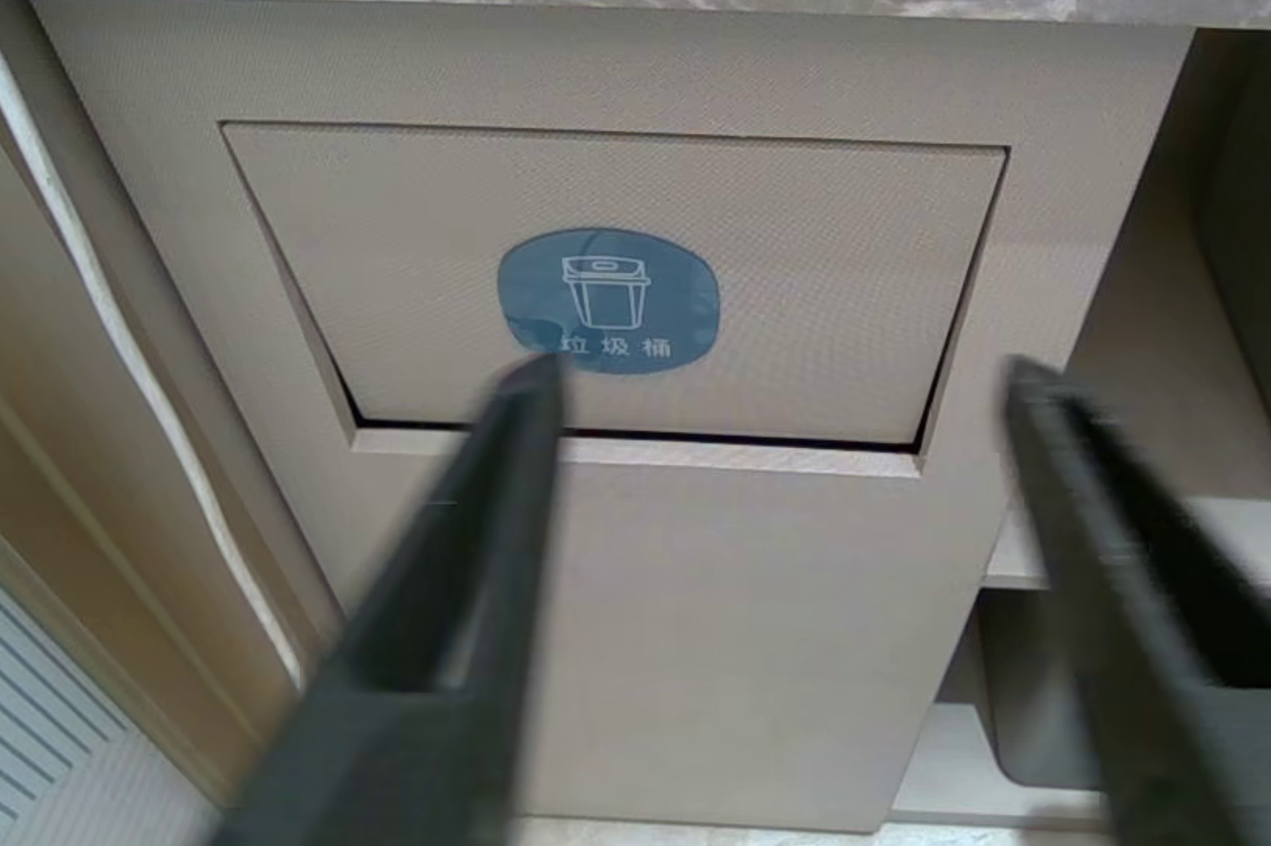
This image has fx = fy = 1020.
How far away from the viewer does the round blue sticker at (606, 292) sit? Roughly 45.0 centimetres.
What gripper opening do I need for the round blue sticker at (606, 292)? Roughly 9.8 centimetres.
